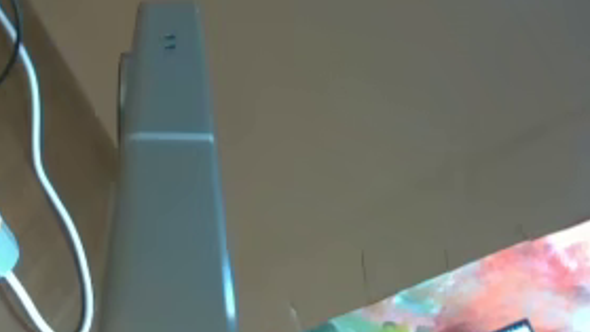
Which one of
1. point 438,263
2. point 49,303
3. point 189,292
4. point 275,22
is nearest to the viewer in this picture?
point 189,292

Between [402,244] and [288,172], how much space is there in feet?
0.607

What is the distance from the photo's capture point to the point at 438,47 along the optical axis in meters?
0.884

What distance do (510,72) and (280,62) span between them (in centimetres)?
27.3

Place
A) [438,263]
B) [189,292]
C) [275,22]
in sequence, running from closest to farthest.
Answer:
[189,292] < [275,22] < [438,263]

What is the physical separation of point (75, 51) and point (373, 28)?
383 millimetres

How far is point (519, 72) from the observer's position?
0.892m

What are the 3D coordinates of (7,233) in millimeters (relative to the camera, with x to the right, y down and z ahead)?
(-247, 57, 557)

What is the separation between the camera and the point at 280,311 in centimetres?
100.4

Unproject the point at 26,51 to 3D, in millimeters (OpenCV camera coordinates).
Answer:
(-324, -140, 802)

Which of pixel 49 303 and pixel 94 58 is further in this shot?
pixel 94 58

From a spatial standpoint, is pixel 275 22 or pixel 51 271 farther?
pixel 275 22

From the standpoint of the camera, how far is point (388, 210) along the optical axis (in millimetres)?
953

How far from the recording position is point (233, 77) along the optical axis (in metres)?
0.900

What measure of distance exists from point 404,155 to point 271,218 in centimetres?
19.2

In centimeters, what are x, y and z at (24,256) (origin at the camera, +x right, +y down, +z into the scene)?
(-25.1, 8.4, 60.4)

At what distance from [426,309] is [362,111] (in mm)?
1773

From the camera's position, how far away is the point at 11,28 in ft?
2.563

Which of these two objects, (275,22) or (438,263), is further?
(438,263)

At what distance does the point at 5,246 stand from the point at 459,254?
63.3cm

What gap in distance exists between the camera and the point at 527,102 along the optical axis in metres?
0.904

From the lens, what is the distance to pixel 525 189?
37.05 inches

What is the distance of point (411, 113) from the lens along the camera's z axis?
91.0 centimetres
